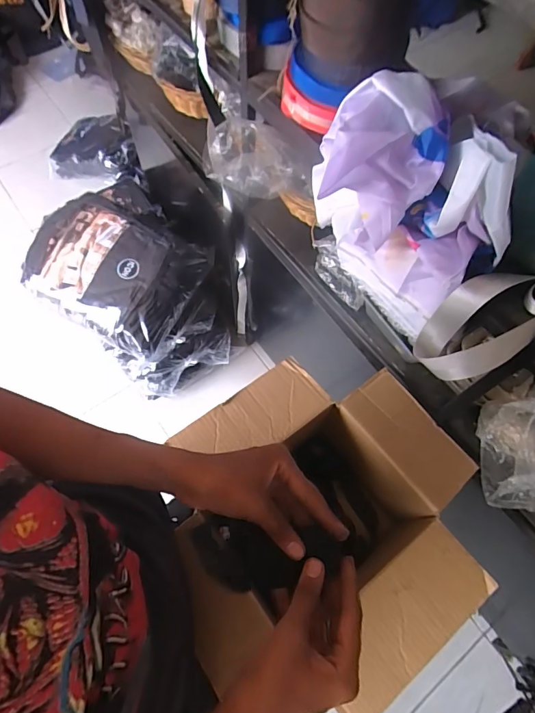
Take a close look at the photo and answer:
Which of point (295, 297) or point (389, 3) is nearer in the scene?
point (389, 3)

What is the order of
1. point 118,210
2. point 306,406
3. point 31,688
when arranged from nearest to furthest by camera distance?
point 31,688 → point 306,406 → point 118,210

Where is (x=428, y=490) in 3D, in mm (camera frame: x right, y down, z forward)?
(245, 203, 641)

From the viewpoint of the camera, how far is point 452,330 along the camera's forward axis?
532 mm

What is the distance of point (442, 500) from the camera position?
626mm

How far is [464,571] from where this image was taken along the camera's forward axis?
57.9cm

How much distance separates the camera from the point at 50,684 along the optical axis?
25.0 centimetres

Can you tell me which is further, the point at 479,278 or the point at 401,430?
the point at 401,430

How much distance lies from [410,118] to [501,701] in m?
1.344

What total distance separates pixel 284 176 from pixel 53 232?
617mm

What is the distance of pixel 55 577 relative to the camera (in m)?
0.286

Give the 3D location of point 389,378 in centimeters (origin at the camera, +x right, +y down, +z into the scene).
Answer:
(20.8, 3.7, 71.7)

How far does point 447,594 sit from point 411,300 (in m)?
0.396

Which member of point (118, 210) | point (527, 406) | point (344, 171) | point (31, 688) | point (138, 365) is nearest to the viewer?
point (31, 688)

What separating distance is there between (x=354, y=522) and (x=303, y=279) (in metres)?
0.477

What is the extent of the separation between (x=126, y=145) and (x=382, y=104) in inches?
50.27

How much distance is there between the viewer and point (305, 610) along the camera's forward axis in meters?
0.329

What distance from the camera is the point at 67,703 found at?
251mm

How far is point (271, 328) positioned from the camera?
4.518 feet

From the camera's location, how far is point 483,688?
42.35 inches

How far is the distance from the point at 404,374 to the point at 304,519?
17.32 inches

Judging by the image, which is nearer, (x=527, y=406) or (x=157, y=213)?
(x=527, y=406)

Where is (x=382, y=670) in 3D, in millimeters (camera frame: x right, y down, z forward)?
(149, 405, 544)
